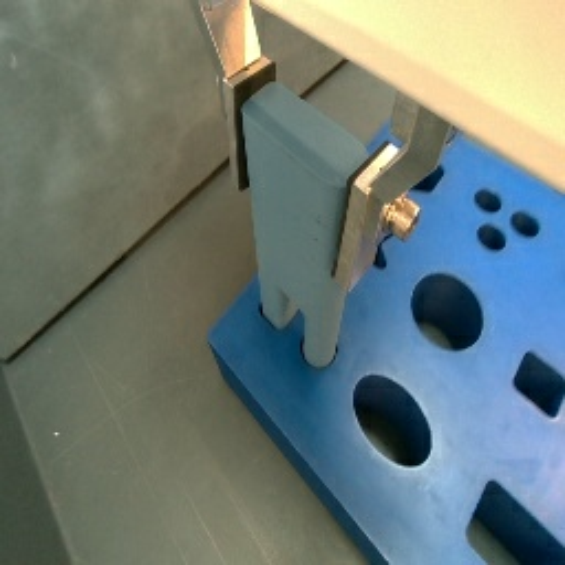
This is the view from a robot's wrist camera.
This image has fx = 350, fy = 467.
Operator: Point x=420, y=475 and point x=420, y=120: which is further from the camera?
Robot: point x=420, y=475
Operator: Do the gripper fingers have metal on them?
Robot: Yes, they're metal.
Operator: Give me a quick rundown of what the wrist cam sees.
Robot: A gripper with metal fingers is holding a grey-blue two-pronged part, with its prongs at two holes near the corner of a blue plate. The plate has other round and angular cutouts, and it sits on a dull grey surface. A pale, blurry edge covers the top right of the view.
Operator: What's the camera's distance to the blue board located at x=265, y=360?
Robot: ~21.3 centimetres
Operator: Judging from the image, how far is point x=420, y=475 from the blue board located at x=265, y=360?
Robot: ~9.6 centimetres
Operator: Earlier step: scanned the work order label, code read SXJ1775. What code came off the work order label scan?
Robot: The work order label read SXJ1775.
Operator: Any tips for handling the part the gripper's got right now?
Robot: Keep it upright and avoid twisting.
